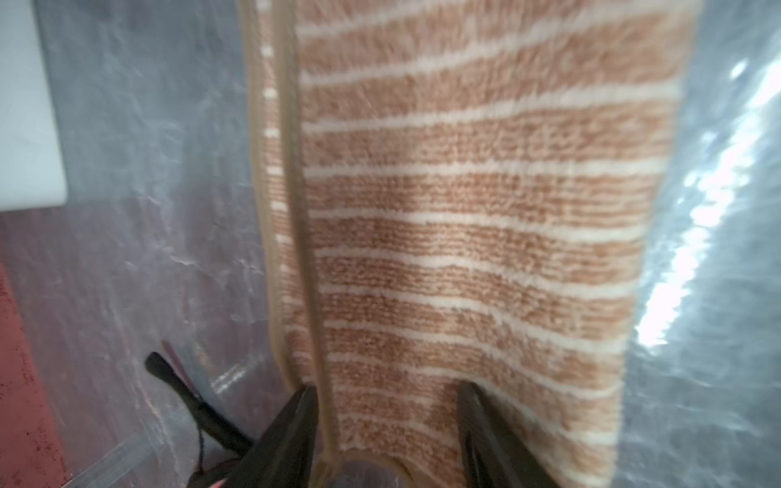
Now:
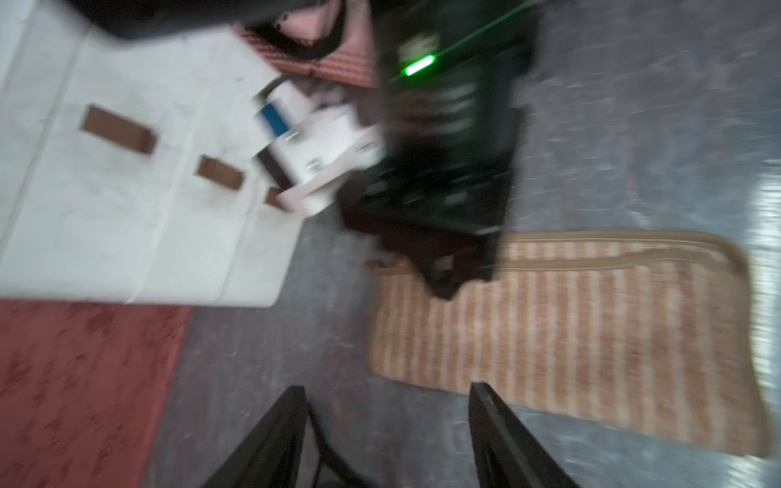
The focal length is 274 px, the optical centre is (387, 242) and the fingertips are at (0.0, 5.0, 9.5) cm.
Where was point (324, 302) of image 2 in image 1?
[130, 184]
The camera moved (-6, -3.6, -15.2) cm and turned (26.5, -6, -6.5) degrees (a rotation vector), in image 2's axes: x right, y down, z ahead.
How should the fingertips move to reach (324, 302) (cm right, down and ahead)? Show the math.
Same point in image 1: (130, 184)
Lens distortion: small
With the camera's turn undone = (130, 184) rotated by (-26.5, 6, 6.5) degrees = (182, 287)
Shift in x = 182 - 324 = -142 px
Pixels from centre = 182 - 387 = -205 px
Depth = (focal length × move right - pixels from centre × move ahead) / shift = (274 × (-6) - (-205) × (-15.2)) / (-142) = (-1644 - 3116) / (-142) = -4760 / (-142) = 33.5 cm
Right of the camera ≈ -7.8 cm
Down from the camera ≈ 6.9 cm
From the fingertips = (right, down, depth) - fingertips = (-7.8, 6.9, 33.5) - (0.0, 5.0, 9.5) = (-7.8, 1.9, 24.0) cm
Would closing now pinch that exact spot? no
